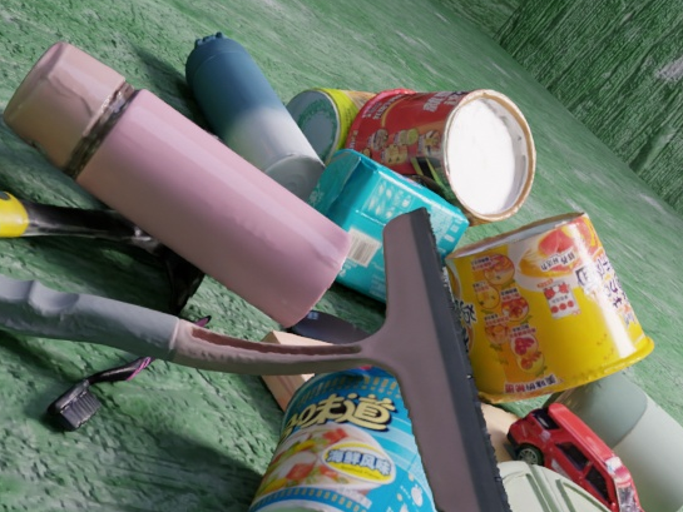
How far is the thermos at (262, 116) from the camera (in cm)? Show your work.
Edge pixels: (197, 40), (306, 201)
Real size across the line of sight: about 16.2 cm
Apparent size = sqrt((306 - 197)^2 + (201 - 40)^2) = 194 px
Focal length: about 1150 px
Depth = focal length * real size / apparent size = 1150 * 16.2 / 194 = 96.0 cm
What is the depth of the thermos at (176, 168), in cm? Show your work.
Edge pixels: (25, 76), (328, 289)
Real size across the line of sight: about 20.9 cm
Apparent size = sqrt((328 - 25)^2 + (289 - 76)^2) = 370 px
Depth = focal length * real size / apparent size = 1150 * 20.9 / 370 = 65.0 cm
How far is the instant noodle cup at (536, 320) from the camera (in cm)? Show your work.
Edge pixels: (469, 358), (631, 304)
Real size across the line of sight: about 12.6 cm
Apparent size = sqrt((631 - 469)^2 + (358 - 304)^2) = 171 px
Depth = focal length * real size / apparent size = 1150 * 12.6 / 171 = 84.7 cm
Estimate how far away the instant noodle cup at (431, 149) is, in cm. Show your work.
Edge pixels: (369, 97), (528, 192)
Real size across the line of sight: about 15.8 cm
Apparent size = sqrt((528 - 369)^2 + (192 - 97)^2) = 185 px
Depth = focal length * real size / apparent size = 1150 * 15.8 / 185 = 98.2 cm
